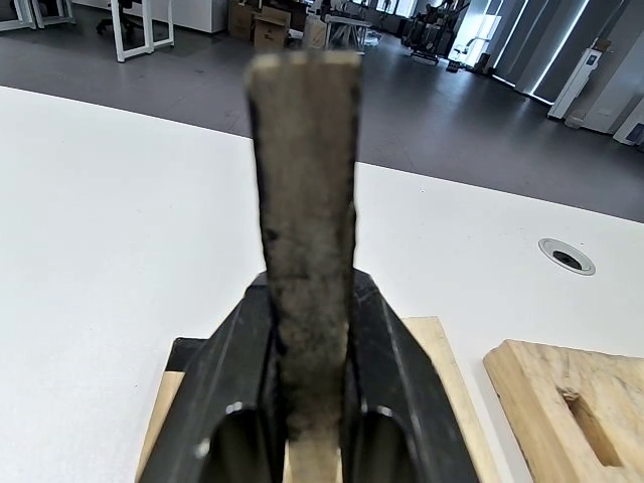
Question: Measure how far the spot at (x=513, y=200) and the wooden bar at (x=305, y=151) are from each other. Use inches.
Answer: 18.2 in

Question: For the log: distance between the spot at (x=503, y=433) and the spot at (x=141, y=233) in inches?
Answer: 10.5 in

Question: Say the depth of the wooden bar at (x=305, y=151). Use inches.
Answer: 1.7 in

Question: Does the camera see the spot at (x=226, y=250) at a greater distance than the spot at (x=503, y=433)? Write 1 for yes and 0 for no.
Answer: 1

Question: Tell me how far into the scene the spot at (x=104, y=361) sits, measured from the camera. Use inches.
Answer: 6.1 in

